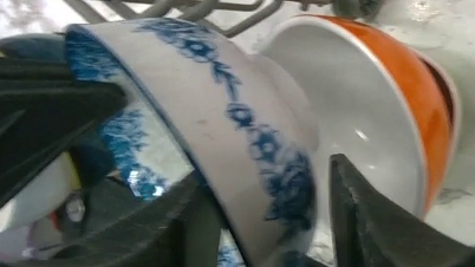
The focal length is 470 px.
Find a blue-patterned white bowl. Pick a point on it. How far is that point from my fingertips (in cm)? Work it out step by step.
Where the fingertips would meet: at (279, 163), depth: about 14.9 cm
Blue-patterned white bowl: at (216, 111), depth: about 11.9 cm
Ahead = object depth - fingertip depth = 11.9 - 14.9 = -3.0 cm
Right of the fingertips: about -1.5 cm
Down from the fingertips: about -1.7 cm
Distance = sqrt(ahead^2 + right^2 + down^2) = sqrt((-3.0)^2 + (-1.5)^2 + (-1.7)^2) = 3.8 cm
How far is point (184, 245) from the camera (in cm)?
8.8
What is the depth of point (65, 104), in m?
0.179
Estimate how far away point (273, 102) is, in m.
0.133
